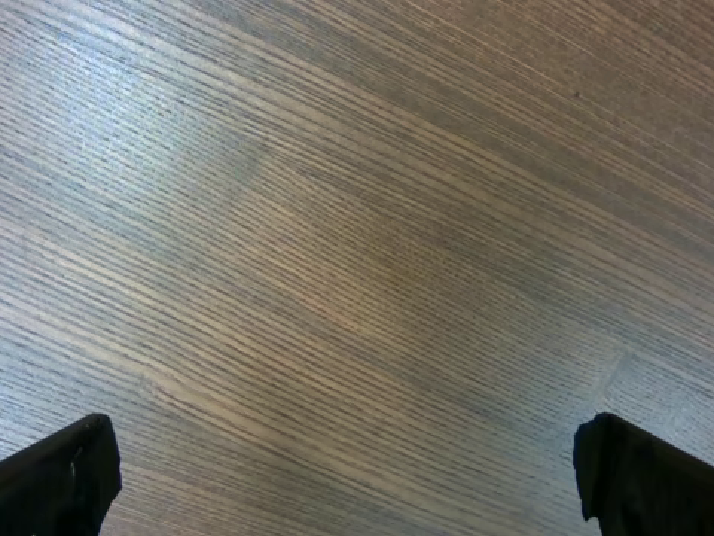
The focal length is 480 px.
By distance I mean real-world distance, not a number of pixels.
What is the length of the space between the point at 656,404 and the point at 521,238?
0.309 feet

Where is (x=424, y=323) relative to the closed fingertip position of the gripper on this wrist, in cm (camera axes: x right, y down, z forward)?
(2.7, -1.3, 9.0)

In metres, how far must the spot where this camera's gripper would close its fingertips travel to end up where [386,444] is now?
0.100

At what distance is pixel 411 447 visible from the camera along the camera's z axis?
190mm

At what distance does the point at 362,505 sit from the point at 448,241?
109mm

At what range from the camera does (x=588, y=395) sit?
19.7 centimetres

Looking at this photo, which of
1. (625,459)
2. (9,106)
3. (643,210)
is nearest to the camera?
(625,459)

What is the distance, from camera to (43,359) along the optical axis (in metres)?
0.169

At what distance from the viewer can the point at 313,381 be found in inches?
7.16

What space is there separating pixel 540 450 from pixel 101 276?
0.182 meters

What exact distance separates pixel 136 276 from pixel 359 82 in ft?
0.342

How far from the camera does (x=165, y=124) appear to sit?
0.541ft

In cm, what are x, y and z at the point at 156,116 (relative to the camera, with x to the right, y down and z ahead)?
(-6.8, -5.2, 16.4)

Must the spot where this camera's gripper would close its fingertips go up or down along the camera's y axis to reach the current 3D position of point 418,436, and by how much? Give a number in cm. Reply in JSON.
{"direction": "down", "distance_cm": 3.2}

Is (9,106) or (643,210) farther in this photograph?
(643,210)

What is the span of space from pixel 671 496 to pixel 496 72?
0.150m

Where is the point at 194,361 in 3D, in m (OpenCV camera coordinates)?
(-0.059, 0.034, 0.175)

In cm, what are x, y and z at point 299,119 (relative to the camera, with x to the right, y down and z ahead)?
(-2.0, -5.2, 17.0)

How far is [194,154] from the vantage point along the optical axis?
6.58 inches

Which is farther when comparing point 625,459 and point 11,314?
point 11,314

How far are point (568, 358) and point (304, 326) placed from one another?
0.107m

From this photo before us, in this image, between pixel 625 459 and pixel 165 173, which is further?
pixel 165 173

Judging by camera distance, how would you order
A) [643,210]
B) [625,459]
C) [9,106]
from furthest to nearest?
[643,210] → [9,106] → [625,459]

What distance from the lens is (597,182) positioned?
187mm

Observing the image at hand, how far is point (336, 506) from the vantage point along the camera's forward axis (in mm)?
189

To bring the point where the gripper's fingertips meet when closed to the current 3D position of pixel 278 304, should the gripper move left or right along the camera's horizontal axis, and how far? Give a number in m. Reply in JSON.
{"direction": "left", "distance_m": 0.028}

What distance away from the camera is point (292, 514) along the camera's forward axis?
18.7 cm
